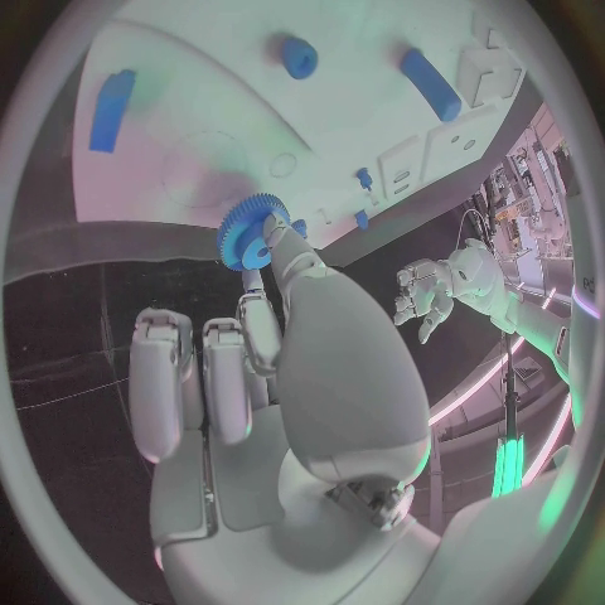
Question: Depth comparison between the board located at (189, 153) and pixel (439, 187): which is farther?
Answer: pixel (439, 187)

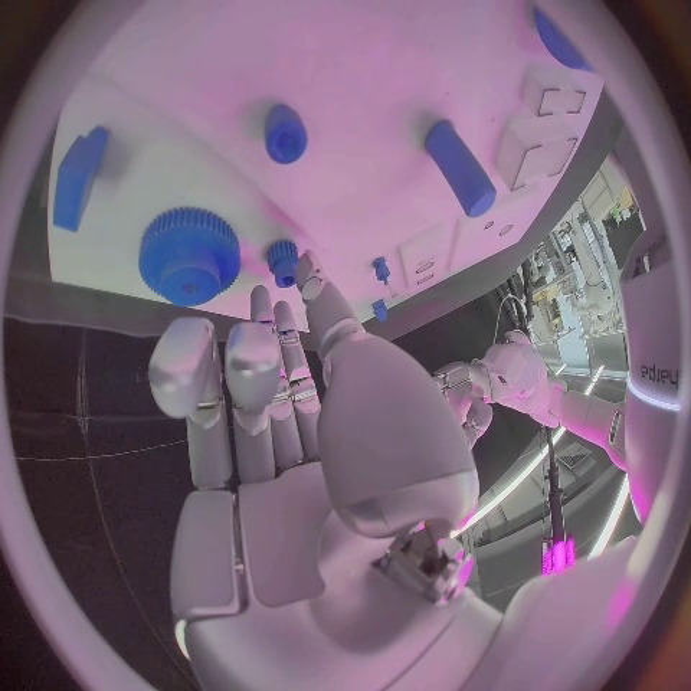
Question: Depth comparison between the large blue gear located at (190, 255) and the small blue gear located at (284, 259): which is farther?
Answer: small blue gear

